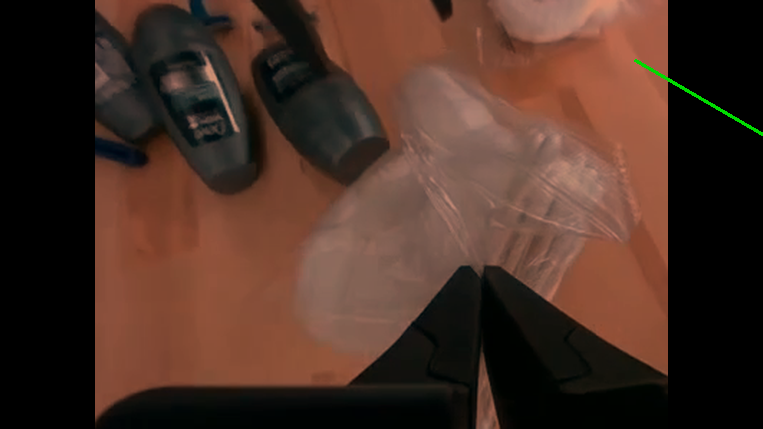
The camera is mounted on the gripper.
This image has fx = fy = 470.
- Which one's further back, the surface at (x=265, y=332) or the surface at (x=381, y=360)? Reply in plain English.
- The surface at (x=265, y=332) lies farther out.
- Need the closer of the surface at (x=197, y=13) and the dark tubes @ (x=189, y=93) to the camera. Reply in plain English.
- The dark tubes @ (x=189, y=93), I think.
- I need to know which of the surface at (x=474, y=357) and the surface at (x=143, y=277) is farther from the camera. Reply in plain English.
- I'd go with the surface at (x=143, y=277).
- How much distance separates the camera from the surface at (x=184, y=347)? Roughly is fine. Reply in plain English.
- About 24 cm from the camera.
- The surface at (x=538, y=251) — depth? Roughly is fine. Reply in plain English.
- 12 cm, roughly.
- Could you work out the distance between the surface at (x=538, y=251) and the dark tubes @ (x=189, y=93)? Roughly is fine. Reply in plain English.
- Straight line: 21 cm.
